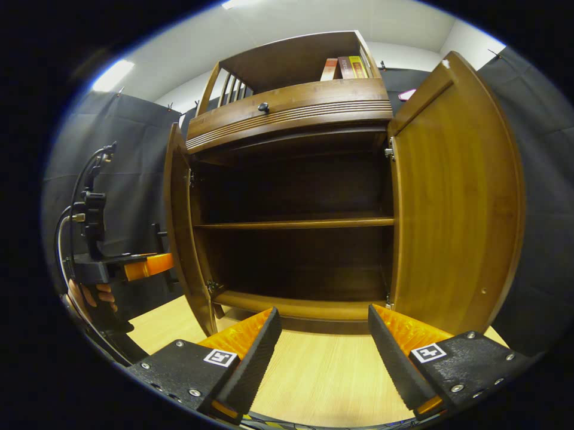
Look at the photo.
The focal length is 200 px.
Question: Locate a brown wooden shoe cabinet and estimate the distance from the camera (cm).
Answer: 291,101, 38 cm

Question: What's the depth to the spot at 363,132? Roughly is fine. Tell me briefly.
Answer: Roughly 35 cm from the viewpoint.

